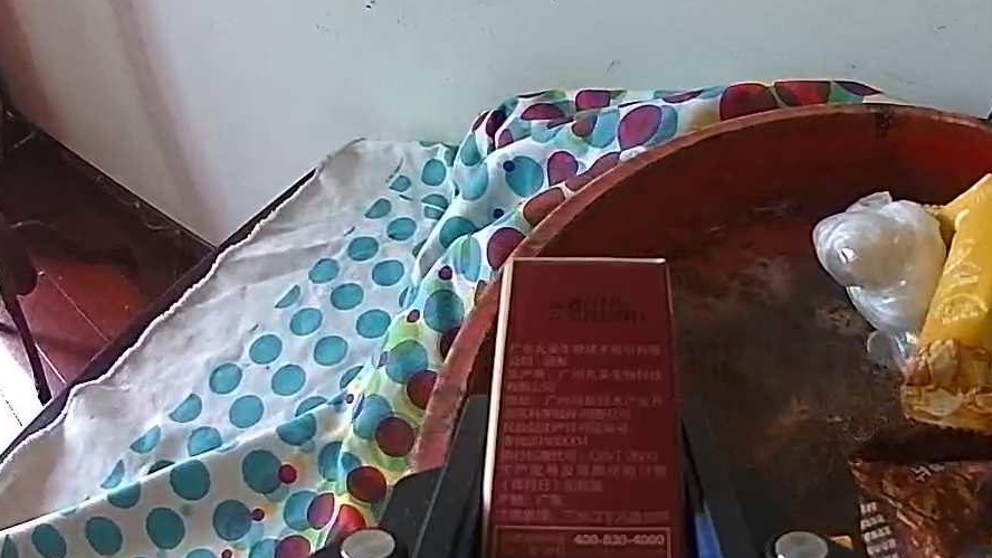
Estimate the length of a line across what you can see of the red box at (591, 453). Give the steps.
True span ≈ 2.7 cm
Endpoints: (488, 453), (680, 453)
Span in pixels = 680 − 488 = 192 px
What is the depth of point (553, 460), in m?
0.09
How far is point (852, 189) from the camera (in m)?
0.28
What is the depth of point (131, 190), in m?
1.15
